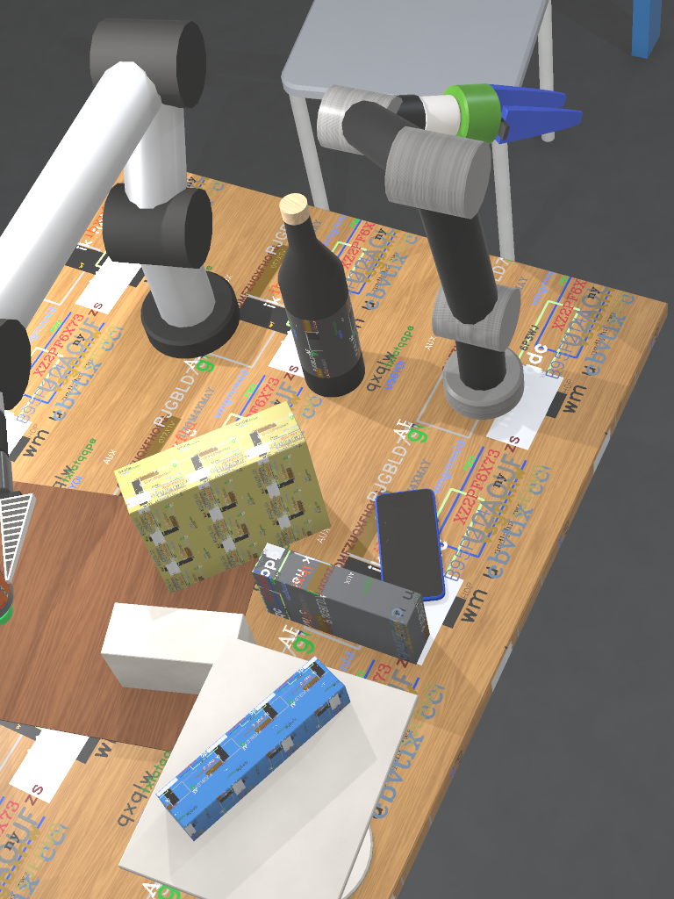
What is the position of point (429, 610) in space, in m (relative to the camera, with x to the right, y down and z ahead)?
(0.101, 0.177, 1.549)

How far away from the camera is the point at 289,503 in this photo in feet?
5.10

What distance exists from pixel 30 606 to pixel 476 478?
535mm

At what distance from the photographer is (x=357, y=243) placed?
6.109 feet

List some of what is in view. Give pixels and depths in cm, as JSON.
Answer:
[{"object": "box", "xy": [225, 497], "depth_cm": 150.1}]

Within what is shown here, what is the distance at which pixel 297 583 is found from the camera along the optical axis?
148.2 centimetres

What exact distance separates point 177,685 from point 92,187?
0.54 meters

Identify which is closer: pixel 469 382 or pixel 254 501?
pixel 254 501

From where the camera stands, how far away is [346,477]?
65.40 inches

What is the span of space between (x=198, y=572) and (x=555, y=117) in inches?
27.34

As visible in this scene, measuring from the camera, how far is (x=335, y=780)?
1252 mm

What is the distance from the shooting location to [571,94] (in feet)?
10.20

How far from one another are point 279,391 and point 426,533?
0.927ft

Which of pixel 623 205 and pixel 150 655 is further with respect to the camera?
pixel 623 205

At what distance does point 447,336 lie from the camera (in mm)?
1583

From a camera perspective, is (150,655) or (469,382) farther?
(469,382)

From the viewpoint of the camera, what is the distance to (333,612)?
1.49 metres

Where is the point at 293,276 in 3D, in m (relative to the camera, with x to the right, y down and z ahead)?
(-0.048, -0.192, 1.565)
